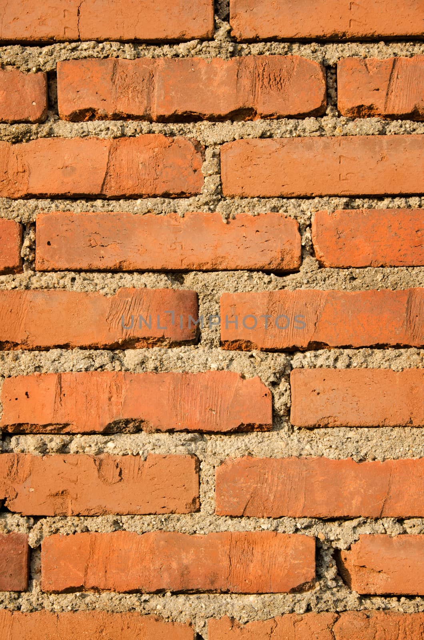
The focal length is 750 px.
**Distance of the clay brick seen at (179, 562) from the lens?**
25.8 inches

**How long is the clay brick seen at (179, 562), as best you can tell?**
9.4 inches

